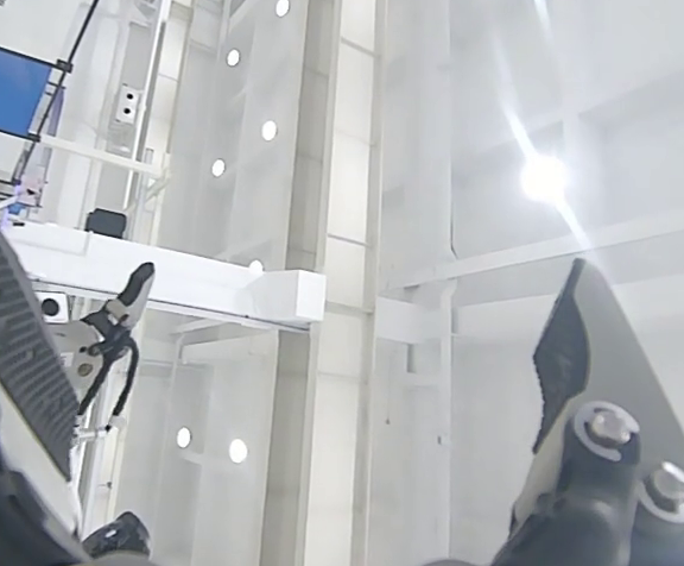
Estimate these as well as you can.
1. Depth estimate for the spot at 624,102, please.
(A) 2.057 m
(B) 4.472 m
B
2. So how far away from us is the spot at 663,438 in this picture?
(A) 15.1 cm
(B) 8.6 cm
B
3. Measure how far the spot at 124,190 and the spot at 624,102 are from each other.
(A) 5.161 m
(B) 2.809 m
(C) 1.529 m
A
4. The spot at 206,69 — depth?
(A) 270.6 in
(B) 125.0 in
A
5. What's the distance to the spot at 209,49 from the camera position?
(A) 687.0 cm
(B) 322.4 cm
A
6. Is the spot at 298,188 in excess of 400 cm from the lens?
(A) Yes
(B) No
A
